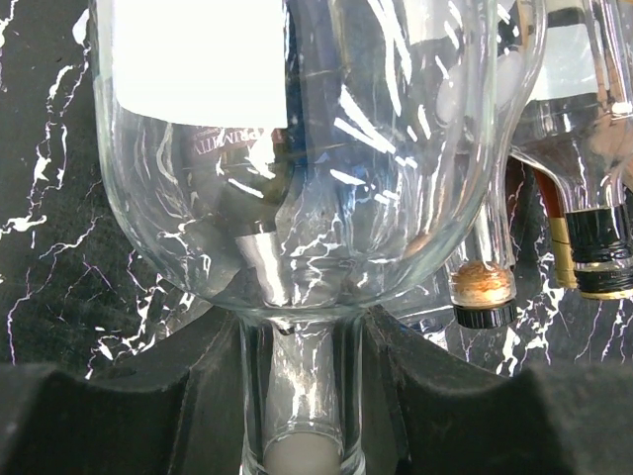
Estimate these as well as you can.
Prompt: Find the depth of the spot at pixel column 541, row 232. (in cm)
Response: The depth is 41.5cm.

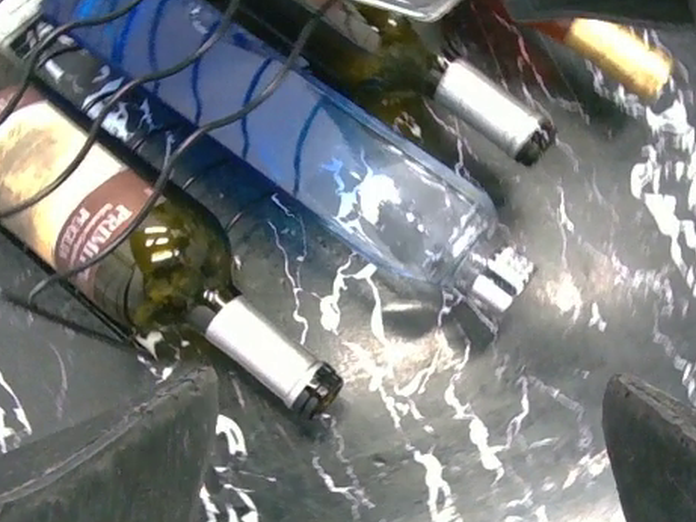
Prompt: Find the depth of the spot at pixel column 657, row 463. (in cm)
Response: The depth is 10.9cm.

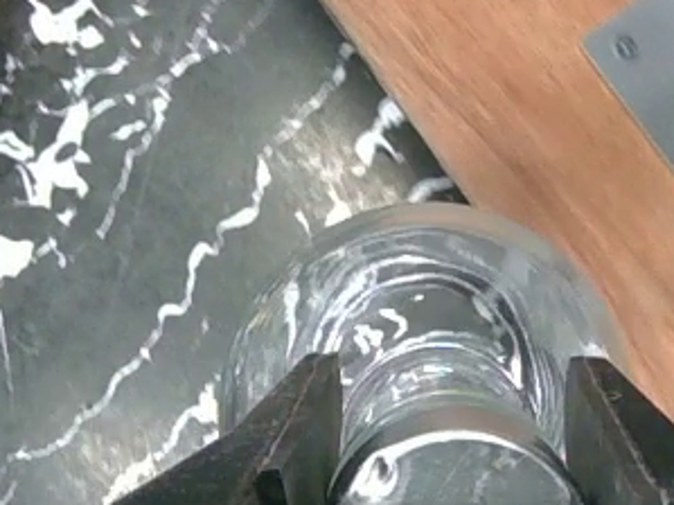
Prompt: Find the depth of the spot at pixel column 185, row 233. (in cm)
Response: The depth is 35.6cm.

